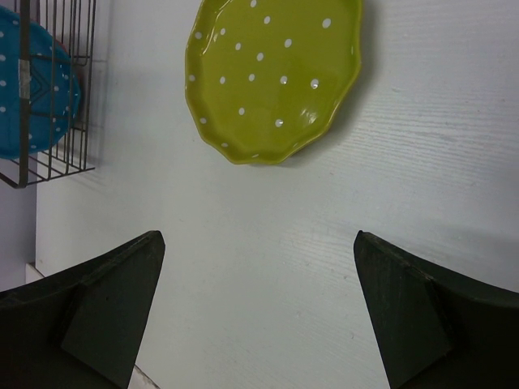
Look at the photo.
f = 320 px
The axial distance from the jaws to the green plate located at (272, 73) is eight inches.
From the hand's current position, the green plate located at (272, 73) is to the right.
